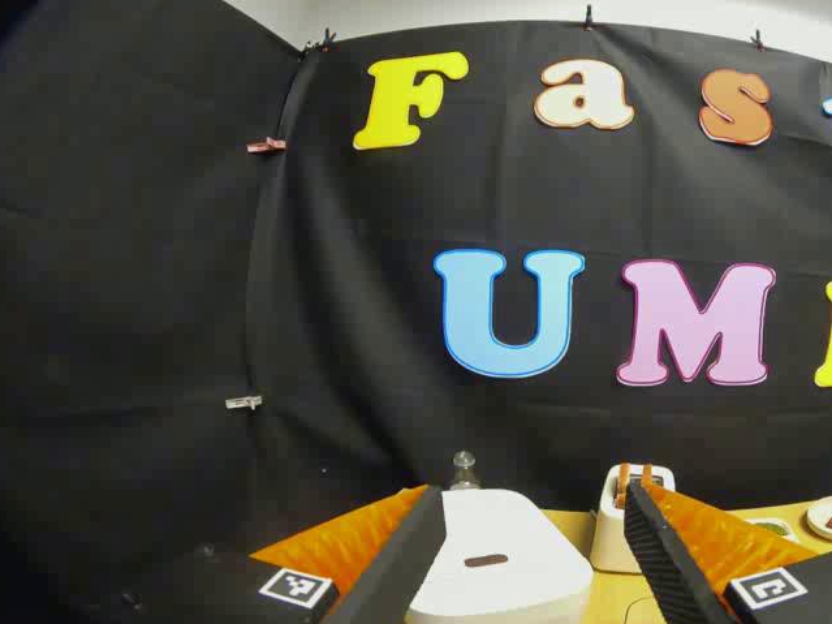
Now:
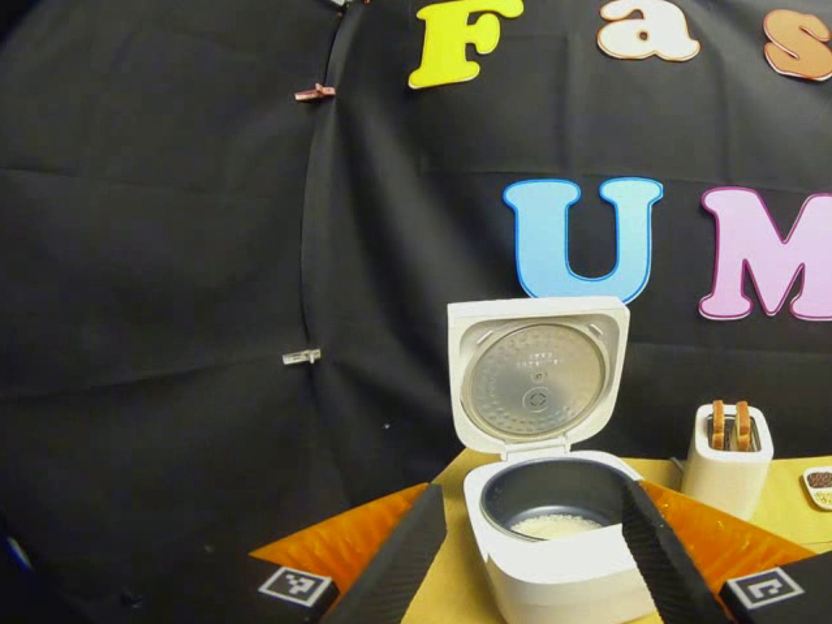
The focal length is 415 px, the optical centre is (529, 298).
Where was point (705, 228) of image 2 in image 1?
[624, 300]
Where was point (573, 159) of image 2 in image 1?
[502, 229]
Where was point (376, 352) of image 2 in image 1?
[313, 401]
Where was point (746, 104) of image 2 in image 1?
[675, 173]
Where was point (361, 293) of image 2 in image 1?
[299, 345]
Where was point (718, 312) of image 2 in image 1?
[634, 378]
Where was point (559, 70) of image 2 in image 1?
[495, 137]
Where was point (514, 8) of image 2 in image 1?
[459, 69]
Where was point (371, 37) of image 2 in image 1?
[325, 88]
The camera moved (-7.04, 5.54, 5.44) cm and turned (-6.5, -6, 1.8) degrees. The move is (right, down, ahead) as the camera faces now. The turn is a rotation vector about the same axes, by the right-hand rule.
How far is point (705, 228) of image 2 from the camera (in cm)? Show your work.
Match in image 1: (624, 300)
Lens distortion: too large to triangulate
Depth ~ 80.8 cm
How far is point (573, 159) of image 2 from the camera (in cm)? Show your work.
Match in image 1: (502, 229)
Lens distortion: too large to triangulate
Depth ~ 84.2 cm
